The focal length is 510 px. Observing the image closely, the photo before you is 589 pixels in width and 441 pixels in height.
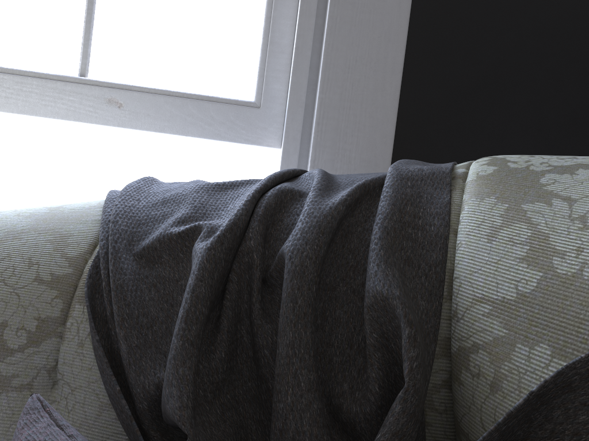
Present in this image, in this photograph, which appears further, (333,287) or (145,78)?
(145,78)

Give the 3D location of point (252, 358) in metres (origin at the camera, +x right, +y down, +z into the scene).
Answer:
(-0.04, 0.12, 0.49)

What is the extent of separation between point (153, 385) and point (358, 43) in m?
0.88

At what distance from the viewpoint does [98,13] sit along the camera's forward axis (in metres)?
1.16

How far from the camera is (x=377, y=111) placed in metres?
1.11

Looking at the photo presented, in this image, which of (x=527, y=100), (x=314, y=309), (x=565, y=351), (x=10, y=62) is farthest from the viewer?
(x=527, y=100)

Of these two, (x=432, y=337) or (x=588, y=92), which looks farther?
(x=588, y=92)

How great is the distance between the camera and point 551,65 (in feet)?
4.18

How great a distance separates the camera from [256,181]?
0.68 m

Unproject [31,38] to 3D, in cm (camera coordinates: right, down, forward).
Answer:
(-60, -44, 116)

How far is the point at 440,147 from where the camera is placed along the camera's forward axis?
1.26 m

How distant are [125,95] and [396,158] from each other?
2.15ft

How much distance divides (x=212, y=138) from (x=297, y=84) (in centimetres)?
23

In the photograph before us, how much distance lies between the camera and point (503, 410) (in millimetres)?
383

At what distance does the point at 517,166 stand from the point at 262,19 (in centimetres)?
86

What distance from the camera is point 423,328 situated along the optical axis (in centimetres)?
44

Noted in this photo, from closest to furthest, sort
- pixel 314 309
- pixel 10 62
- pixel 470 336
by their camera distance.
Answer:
pixel 470 336 → pixel 314 309 → pixel 10 62

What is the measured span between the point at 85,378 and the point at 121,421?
0.23ft

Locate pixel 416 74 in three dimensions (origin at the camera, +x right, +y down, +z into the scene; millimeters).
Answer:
(300, -383, 1252)

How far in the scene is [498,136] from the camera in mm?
1274

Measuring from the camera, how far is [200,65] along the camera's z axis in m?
1.18

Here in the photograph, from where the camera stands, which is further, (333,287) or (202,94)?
(202,94)

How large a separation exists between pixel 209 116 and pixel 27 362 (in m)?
0.76
